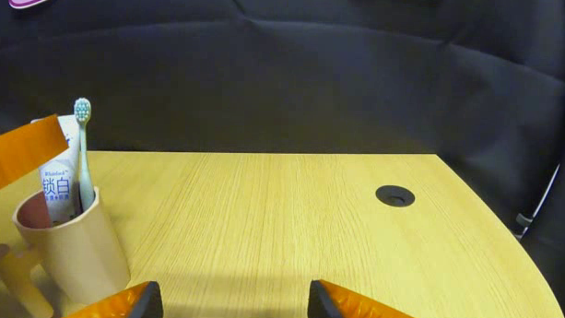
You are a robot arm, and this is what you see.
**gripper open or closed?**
It's open, with a clear gap between the fingers.

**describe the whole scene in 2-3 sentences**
A light wood-grain table fills the lower part of the view, with a round dark hole toward its right side and black material hanging behind it. On the left, a beige cup holds a toothbrush and a white package with Chinese text, partly blocked by something orange. Two orange and black gripper fingers poke in at the bottom edge.

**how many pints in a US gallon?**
8 pints

**What distance separates the wooden counter located at (285, 230) from the camera? Tell me briefly.**
Estimated at 33.1 centimetres.

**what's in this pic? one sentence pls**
A light wood tabletop with a beige cup at the left holding a toothbrush and a white tube, in front of a dark backdrop.

**What distance separates the beige cup located at (76, 249) from the camera? Answer in a sentence.**
It's about 17.3 centimetres away.

**Please tell me the depth of the surface at (461, 124) as seen from the camera. Answer in a sentence.**
The surface at (461, 124) sits about 49.8 centimetres away.

